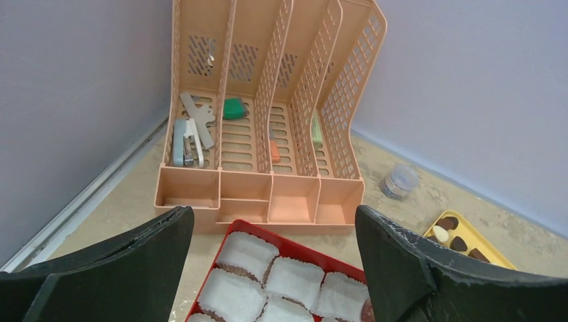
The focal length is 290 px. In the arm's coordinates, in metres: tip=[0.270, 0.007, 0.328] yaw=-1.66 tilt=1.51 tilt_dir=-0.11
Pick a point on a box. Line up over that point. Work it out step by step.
Box: at (294, 244)
Spot straight below the gripper: (216, 320)
Gap right in the picture ≈ 0.096 m
Gap up in the picture ≈ 0.102 m
Picture right, in the arm's axes = (cos(yaw), sin(yaw)) = (cos(-1.66), sin(-1.66)) = (-0.089, -0.996)
Picture up, in the arm's axes = (-sin(yaw), cos(yaw)) = (0.996, -0.089)
Move = gap right × picture right + gap up × picture up = 0.096 × (-0.089, -0.996) + 0.102 × (0.996, -0.089) = (0.093, -0.105) m
New position = tip + move = (0.270, 0.007) + (0.093, -0.105) = (0.363, -0.098) m
Length of the move = √(0.093² + (-0.105)²) = 0.140 m
Already lined up (within 0.02 m)? 0.140 ≥ 0.02, so no
